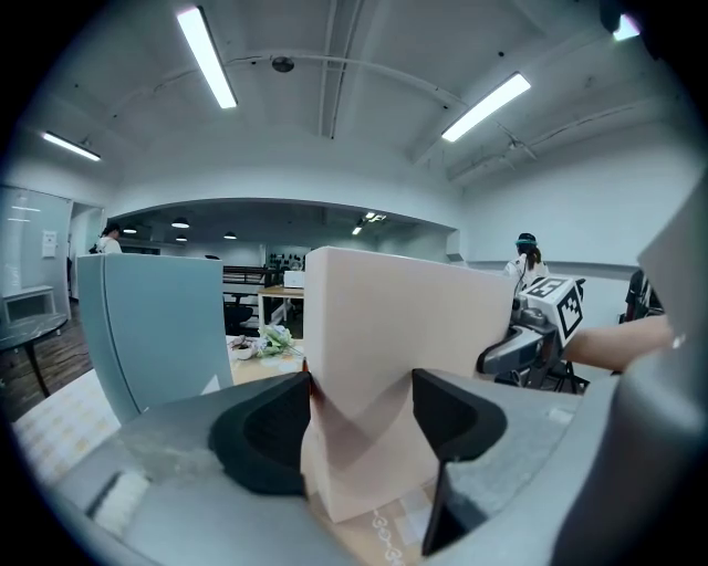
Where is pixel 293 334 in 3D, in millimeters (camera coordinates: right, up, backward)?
(-1049, -720, -2480)

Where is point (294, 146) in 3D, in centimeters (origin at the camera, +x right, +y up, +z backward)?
(-108.7, 236.9, -217.1)

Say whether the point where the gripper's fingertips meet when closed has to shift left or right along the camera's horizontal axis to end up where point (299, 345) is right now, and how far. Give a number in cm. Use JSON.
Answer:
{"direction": "left", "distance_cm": 25.3}

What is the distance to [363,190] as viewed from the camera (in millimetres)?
2532

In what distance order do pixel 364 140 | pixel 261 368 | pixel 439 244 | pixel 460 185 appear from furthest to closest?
pixel 439 244
pixel 460 185
pixel 364 140
pixel 261 368

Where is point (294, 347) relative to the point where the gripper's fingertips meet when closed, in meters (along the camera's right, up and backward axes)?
(-0.263, -0.176, -0.496)

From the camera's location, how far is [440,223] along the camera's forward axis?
9.354 feet

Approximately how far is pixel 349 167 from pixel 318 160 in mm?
524

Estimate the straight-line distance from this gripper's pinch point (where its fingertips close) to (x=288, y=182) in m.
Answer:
2.996

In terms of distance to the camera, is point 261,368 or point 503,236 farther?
point 503,236

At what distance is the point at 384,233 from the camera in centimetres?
572.3

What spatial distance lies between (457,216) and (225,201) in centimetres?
430.4

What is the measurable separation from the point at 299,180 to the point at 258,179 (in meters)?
0.677

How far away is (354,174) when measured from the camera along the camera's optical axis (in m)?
2.464

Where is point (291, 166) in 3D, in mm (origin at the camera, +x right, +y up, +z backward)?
(-1110, 1981, -2229)

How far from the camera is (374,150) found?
8.070ft

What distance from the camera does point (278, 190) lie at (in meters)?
2.252

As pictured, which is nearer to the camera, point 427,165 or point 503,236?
point 503,236

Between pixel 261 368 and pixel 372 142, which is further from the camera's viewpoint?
pixel 372 142

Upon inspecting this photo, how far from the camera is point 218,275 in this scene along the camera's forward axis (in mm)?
254

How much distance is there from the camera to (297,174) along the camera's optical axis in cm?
227.2

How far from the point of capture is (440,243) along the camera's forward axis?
3.712 meters

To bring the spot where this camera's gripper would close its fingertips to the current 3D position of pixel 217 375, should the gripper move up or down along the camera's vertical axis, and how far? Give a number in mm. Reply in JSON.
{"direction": "down", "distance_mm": 101}

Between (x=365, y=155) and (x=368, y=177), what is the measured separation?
442 mm

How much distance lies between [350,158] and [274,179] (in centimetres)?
128.9

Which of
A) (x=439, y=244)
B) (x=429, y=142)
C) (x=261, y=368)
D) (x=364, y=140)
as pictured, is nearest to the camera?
(x=261, y=368)

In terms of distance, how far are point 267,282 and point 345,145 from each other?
268.7 cm
